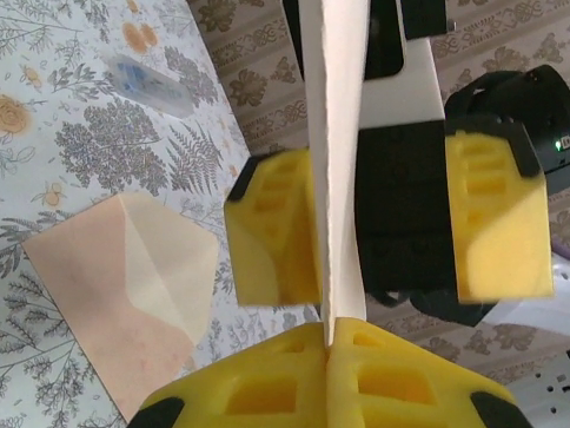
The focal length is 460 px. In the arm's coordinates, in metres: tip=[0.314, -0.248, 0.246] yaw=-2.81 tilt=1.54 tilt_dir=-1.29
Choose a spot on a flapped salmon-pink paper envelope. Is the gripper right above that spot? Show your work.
Flapped salmon-pink paper envelope: at (126, 269)
Where the gripper would land: left of the image
Gap right in the image ≈ 0.086 m
Gap up in the image ≈ 0.232 m
Image right, in the arm's axes = (cos(yaw), sin(yaw)) = (cos(-2.81), sin(-2.81)) = (-0.946, -0.326)
Image up, in the arm's axes = (-sin(yaw), cos(yaw)) = (0.326, -0.946)
Move = gap right * image right + gap up * image up = 0.086 * (-0.946, -0.326) + 0.232 * (0.326, -0.946) = (-0.006, -0.248) m
Goal = tip + move = (0.314, -0.248) + (-0.006, -0.248) = (0.308, -0.496) m
Length of the move = sqrt((-0.006)^2 + (-0.248)^2) = 0.248 m
Lined up (within 0.02 m)? 0.248 >= 0.02, so no
